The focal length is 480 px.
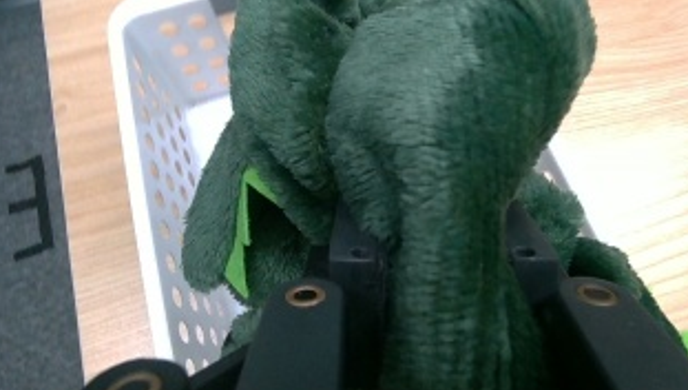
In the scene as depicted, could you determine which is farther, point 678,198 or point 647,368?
point 678,198

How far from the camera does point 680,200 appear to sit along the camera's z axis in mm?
258

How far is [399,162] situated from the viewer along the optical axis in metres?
0.067

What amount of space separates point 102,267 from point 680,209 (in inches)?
12.52

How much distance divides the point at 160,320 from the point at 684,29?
348 millimetres

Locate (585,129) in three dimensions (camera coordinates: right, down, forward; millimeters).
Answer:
(143, -39, 276)

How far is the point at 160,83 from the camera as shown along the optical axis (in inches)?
10.14

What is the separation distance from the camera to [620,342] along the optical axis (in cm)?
5.8

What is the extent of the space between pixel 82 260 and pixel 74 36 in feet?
0.491

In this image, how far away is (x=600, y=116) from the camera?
27.8cm

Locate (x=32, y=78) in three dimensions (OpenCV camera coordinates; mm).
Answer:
(-654, -245, 1047)

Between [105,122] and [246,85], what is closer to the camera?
[246,85]

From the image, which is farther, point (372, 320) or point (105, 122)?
point (105, 122)

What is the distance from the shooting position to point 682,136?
272mm

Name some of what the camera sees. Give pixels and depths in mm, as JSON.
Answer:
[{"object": "basket", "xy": [153, 136], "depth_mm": 224}, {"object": "plush toy", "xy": [425, 136], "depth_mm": 65}]

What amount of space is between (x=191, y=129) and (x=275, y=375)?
0.247 metres

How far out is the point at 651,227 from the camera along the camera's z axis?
0.833 feet

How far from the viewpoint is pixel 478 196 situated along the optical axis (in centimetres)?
6.4
